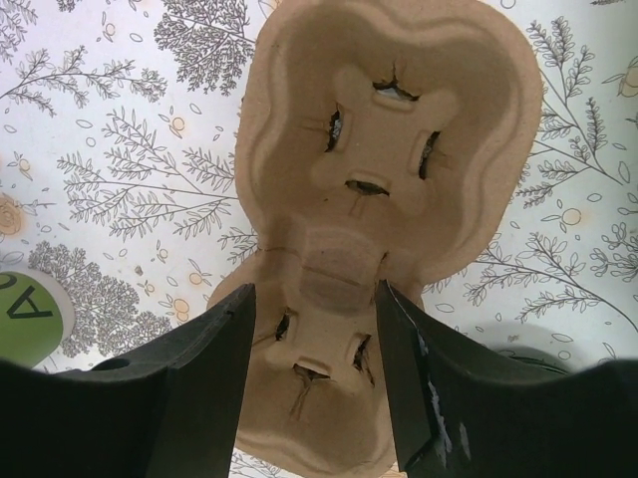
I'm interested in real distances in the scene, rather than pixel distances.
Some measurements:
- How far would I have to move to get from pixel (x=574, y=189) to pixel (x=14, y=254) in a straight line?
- Roughly 36.1 cm
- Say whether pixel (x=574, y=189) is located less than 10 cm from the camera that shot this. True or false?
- False
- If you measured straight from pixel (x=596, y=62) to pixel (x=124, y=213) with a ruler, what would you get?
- Roughly 27.5 cm
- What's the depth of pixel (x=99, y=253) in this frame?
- Roughly 26.5 cm
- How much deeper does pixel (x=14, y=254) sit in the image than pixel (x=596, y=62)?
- Roughly 9.6 cm
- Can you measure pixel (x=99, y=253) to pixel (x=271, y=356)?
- Roughly 14.2 cm
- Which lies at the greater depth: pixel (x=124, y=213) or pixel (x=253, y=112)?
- Pixel (x=124, y=213)
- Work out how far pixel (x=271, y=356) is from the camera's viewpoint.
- Roughly 22.0 cm
